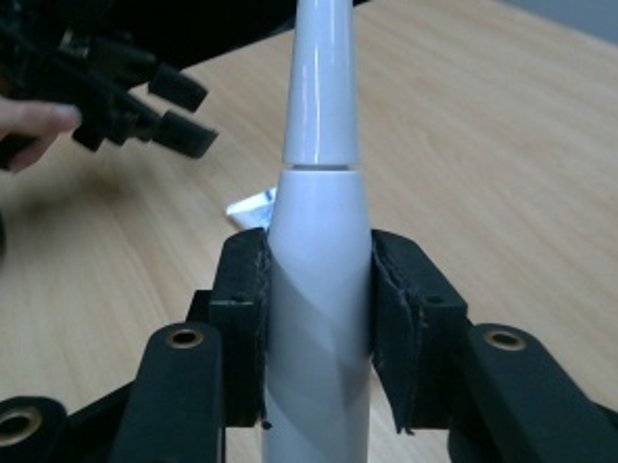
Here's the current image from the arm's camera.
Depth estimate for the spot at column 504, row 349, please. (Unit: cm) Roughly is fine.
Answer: roughly 7cm
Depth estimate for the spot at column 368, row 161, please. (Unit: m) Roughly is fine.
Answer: roughly 0.36m
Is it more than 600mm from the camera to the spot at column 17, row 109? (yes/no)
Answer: no
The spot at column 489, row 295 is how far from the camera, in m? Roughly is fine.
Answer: roughly 0.27m
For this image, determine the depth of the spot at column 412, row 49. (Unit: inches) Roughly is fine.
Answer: roughly 19in
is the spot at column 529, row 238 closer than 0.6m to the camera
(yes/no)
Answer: yes
